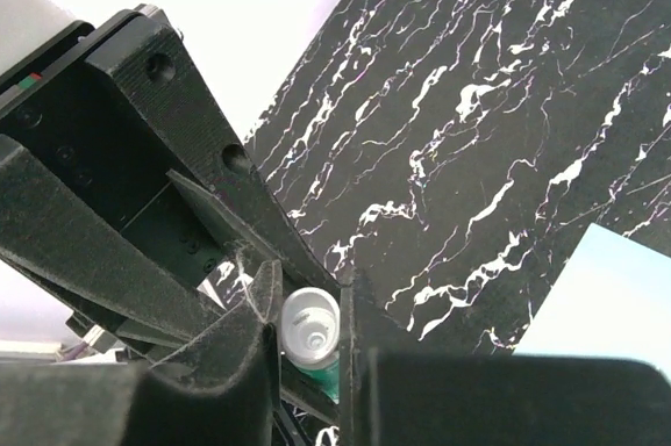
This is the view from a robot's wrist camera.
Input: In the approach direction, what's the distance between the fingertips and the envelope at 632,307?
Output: Approx. 9.5 centimeters.
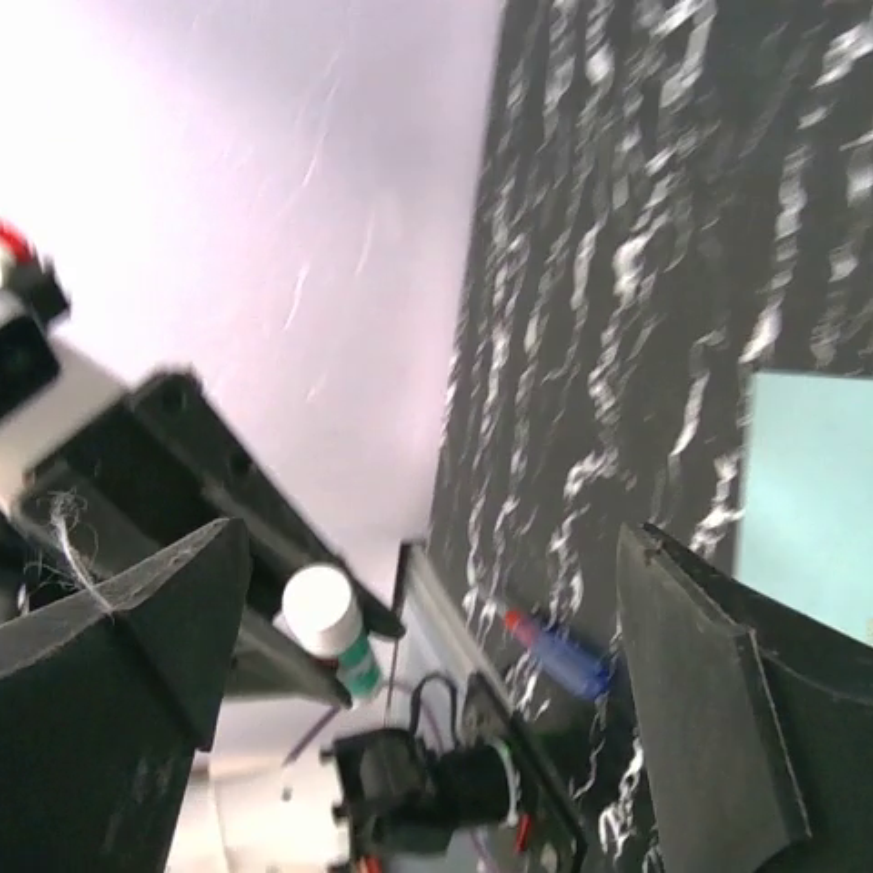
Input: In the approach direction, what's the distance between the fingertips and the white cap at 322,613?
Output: Approx. 2.7 centimeters.
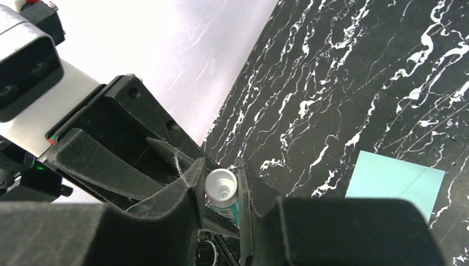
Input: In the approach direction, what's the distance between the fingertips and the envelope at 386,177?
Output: Approx. 9.6 centimeters.
